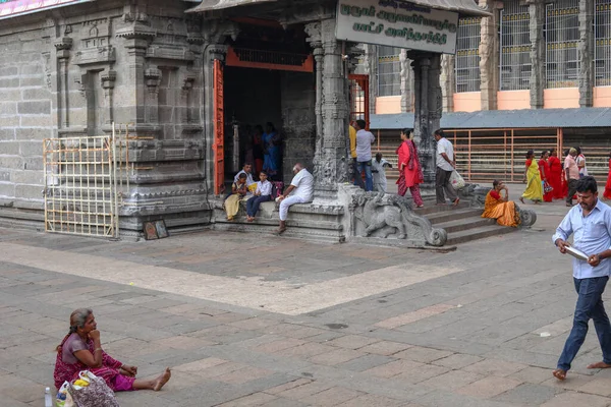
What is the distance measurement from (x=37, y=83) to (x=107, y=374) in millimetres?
12638

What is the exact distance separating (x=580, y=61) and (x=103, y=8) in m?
19.9

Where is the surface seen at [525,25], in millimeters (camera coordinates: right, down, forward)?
(8532, -6877, 31453)

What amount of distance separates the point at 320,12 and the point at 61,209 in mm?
6600

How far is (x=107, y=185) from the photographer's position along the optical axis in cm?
1579

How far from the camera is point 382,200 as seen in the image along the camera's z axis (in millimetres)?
13594

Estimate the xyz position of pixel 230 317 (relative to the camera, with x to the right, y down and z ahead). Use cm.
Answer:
(-82, 126, 895)

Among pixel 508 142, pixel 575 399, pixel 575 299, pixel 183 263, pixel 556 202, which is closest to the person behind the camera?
pixel 575 399

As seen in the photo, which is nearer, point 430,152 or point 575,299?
point 575,299

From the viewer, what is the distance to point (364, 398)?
244 inches

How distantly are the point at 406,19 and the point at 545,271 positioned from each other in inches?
235

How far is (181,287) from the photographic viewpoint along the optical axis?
10.7 meters

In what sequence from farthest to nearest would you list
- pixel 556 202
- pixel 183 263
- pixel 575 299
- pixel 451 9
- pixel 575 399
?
pixel 556 202 → pixel 451 9 → pixel 183 263 → pixel 575 299 → pixel 575 399

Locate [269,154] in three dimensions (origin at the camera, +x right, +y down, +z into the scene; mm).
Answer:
(-824, -1125, 18516)

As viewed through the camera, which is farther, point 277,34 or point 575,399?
point 277,34

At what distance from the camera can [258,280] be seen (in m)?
11.1

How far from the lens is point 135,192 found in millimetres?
15242

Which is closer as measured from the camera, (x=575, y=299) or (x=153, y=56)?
(x=575, y=299)

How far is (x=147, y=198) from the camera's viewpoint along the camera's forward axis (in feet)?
50.1

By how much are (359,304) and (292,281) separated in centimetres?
168

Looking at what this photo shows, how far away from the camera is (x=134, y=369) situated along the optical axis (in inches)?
268

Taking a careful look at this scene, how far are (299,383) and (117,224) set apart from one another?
903 cm

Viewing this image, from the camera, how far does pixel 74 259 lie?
13203 mm
